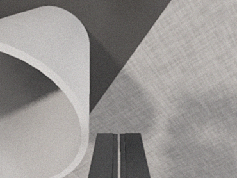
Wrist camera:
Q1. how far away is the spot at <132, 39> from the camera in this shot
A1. approx. 175 mm

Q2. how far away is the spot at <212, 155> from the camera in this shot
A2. approx. 237 mm

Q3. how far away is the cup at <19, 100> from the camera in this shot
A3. approx. 152 mm

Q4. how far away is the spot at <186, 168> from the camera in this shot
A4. approx. 247 mm

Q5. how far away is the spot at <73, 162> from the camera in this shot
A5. approx. 102 mm

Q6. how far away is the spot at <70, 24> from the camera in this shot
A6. approx. 142 mm

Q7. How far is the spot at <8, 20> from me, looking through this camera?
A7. approx. 102 mm

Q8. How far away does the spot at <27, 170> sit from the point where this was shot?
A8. approx. 116 mm

